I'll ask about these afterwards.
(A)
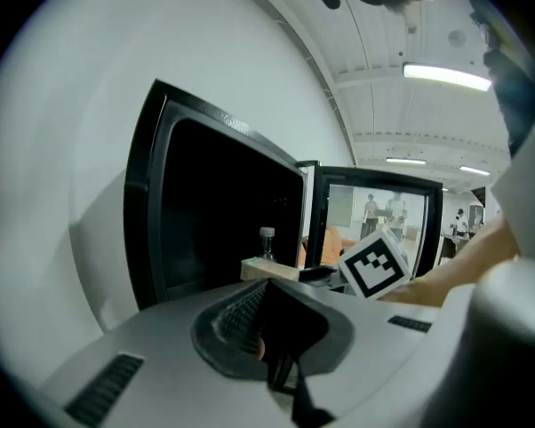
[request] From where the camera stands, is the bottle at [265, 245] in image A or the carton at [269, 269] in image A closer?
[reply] carton
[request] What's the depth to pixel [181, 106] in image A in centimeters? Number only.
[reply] 10.3
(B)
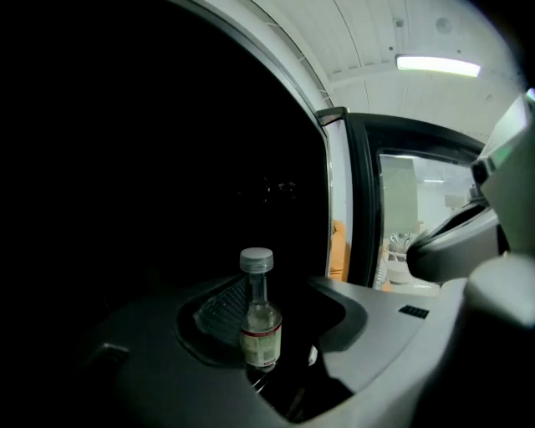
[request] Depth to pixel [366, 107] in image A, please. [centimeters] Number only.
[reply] 169.2
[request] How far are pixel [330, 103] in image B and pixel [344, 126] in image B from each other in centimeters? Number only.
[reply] 237.4
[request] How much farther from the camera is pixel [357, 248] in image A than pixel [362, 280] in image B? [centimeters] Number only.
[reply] 2.6
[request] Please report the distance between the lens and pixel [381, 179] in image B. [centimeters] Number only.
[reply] 13.2
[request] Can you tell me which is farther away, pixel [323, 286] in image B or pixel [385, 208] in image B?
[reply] pixel [385, 208] in image B
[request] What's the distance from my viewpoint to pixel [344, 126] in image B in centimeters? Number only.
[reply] 12.4
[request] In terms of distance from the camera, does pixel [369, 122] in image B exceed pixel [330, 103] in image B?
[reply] Nope.
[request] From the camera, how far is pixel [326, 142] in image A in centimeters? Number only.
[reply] 157.6
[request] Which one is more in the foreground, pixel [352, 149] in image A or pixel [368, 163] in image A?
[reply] pixel [352, 149] in image A
